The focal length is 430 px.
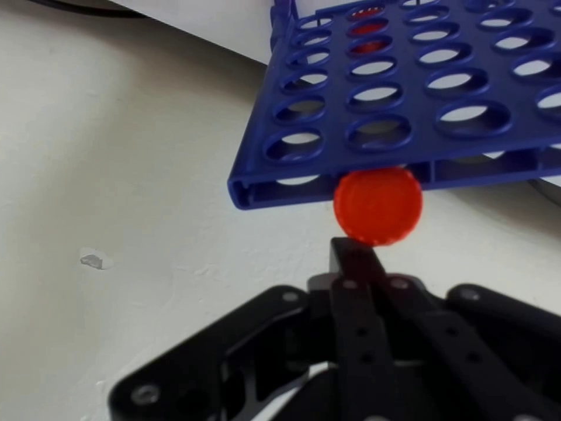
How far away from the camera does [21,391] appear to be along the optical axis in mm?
199

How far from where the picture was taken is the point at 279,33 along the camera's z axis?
0.981 ft

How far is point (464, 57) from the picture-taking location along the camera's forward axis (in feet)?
0.673

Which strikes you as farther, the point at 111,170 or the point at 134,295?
the point at 111,170

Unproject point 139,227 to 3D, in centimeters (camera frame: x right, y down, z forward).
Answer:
(-9.5, 1.1, 28.7)

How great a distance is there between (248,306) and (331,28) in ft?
0.733

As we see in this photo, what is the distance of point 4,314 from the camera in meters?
0.219

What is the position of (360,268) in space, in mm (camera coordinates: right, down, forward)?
(26, 19, 140)

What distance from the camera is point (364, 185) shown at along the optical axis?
0.517 feet

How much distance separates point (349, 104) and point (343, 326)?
123mm

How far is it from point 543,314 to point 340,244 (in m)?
0.068

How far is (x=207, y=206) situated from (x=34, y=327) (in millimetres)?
141

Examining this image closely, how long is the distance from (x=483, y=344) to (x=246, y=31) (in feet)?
1.113

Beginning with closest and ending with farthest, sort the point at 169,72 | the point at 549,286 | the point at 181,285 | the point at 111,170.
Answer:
the point at 181,285, the point at 111,170, the point at 169,72, the point at 549,286

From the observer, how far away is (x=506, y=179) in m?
0.155

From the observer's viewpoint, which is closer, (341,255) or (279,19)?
(341,255)

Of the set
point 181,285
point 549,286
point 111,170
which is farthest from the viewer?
point 549,286

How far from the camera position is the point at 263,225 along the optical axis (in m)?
0.333

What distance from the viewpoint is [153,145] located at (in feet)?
1.130

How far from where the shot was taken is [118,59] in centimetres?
40.3

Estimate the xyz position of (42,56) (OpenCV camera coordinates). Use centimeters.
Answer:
(-20.1, -13.0, 36.2)

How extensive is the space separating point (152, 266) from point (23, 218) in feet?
0.267

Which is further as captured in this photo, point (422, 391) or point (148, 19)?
point (148, 19)
